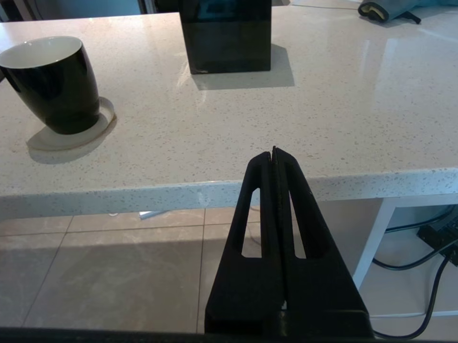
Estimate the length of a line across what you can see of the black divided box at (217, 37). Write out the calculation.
Physical size ≈ 11.8 cm
Edges: (184, 37), (270, 37)
Size in the image = 270 - 184 = 86 px
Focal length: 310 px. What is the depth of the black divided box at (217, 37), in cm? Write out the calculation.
Distance = focal length · physical size / size in the image = 310 · 11.8 / 86 = 42.5 cm
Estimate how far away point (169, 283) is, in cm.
110.7
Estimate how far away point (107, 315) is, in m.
1.042
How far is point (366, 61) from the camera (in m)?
0.459
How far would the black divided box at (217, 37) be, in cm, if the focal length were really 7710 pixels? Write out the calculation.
Distance = focal length · physical size / size in the image = 7710 · 11.8 / 86 = 1057.9 cm
